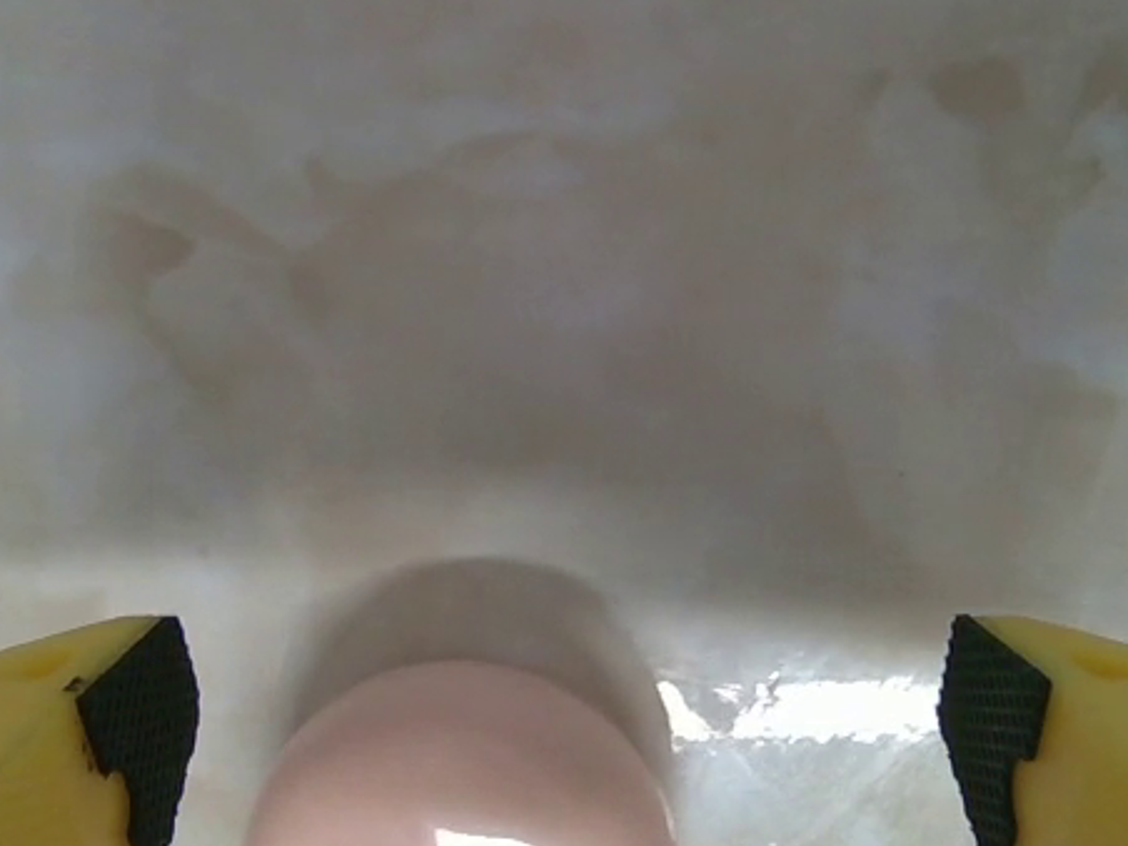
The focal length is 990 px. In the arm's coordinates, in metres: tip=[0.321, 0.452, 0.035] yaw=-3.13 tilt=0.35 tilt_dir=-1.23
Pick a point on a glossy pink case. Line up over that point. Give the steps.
Glossy pink case: at (460, 784)
Spot straight below the gripper: (591, 570)
Offset right in the picture ≈ -0.013 m
Offset up in the picture ≈ -0.020 m
Picture right, in the arm's axes = (cos(yaw), sin(yaw)) = (cos(-3.13), sin(-3.13)) = (-1.000, -0.012)
Picture up, in the arm's axes = (-sin(yaw), cos(yaw)) = (0.012, -1.000)
Move = offset right · picture right + offset up · picture up = -0.013 · (-1.000, -0.012) + (-0.020) · (0.012, -1.000) = (0.013, 0.020) m
New position = tip + move = (0.321, 0.452) + (0.013, 0.020) = (0.334, 0.472) m
Length of the move = √(0.013² + 0.020²) = 0.024 m
Lined up before the move (within 0.02 m)? 0.024 ≥ 0.02, so no
